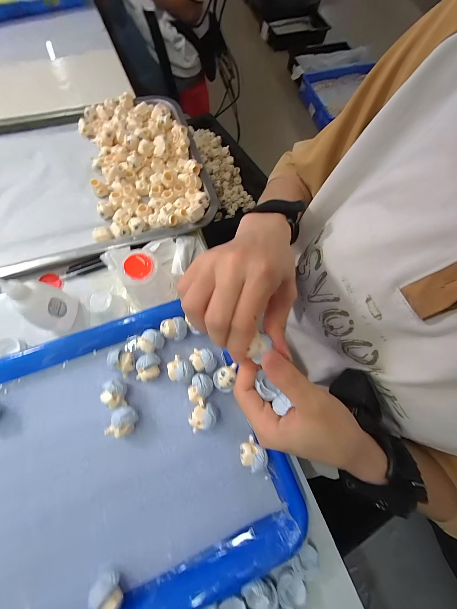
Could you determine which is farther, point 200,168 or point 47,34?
point 47,34

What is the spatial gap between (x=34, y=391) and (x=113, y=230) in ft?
0.658

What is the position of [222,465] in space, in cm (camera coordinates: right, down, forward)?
(-0.6, 15.6, 24.1)

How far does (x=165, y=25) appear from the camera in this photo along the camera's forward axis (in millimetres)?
700

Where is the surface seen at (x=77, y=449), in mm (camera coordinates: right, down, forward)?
(-146, 140, 240)

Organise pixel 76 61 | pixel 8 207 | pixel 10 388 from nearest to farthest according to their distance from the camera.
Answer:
pixel 10 388 < pixel 8 207 < pixel 76 61

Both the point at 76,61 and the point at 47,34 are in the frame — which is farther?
the point at 47,34

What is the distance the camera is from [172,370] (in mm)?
251

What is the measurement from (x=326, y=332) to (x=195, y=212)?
8.21 inches

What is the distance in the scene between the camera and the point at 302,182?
300 millimetres

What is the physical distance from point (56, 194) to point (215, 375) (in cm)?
32.9

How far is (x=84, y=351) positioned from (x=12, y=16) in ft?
2.152

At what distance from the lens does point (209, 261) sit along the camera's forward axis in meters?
0.181

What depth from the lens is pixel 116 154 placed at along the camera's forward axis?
33.9cm

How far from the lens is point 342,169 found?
0.237 m

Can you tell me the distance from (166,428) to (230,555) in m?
0.117

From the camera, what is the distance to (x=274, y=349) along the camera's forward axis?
179 mm

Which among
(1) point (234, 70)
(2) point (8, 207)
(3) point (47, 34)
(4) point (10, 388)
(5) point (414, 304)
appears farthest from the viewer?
(1) point (234, 70)

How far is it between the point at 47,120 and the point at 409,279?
0.519 m

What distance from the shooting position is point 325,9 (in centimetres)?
186.7

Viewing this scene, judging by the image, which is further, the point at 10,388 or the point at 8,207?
the point at 8,207

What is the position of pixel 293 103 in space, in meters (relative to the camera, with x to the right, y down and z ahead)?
(0.380, -1.184, 1.460)

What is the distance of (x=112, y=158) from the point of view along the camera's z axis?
34.2 centimetres
